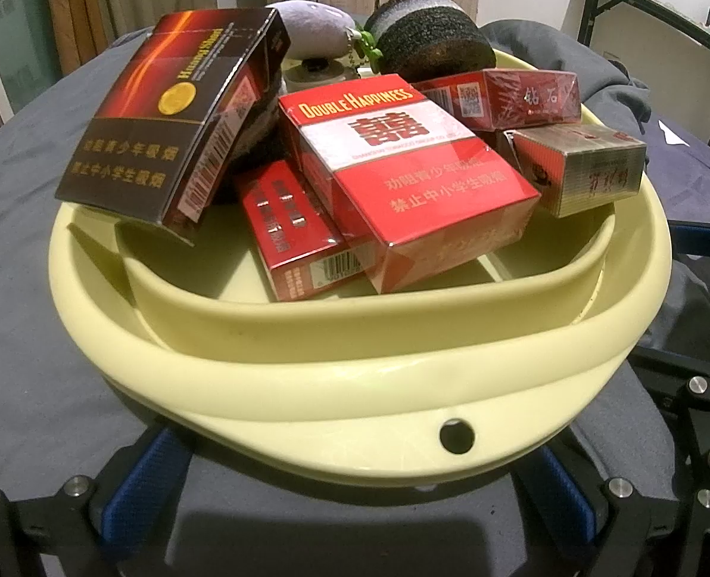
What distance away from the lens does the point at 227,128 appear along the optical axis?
4.47 inches

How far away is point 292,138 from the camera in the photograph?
5.31 inches

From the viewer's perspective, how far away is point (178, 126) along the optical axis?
0.10 meters

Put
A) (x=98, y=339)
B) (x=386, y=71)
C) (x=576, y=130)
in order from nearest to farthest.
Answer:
1. (x=98, y=339)
2. (x=576, y=130)
3. (x=386, y=71)

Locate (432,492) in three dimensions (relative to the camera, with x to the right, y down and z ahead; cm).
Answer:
(2.5, 6.5, 10.3)

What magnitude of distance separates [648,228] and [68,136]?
0.46 m

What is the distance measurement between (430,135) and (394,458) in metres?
0.11

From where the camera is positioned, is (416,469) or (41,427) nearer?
(416,469)

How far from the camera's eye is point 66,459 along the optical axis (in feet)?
0.33

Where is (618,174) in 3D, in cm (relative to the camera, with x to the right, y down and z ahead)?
(10.2, -4.6, 11.1)

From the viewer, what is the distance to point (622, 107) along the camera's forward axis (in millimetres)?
249

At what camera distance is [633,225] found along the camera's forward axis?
12.8cm

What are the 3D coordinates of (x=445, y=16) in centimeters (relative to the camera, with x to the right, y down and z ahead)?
(5.1, -15.2, 15.9)

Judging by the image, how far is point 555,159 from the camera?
0.343 feet

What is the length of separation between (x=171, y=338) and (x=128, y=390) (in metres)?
0.03

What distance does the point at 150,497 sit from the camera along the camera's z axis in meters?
0.08

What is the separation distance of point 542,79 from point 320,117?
0.09 m

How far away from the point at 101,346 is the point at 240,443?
5.0 cm

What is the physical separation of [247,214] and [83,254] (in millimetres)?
69

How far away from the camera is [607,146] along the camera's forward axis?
0.10 m

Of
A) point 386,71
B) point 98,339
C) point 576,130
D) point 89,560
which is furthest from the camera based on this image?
point 386,71

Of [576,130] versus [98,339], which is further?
[576,130]
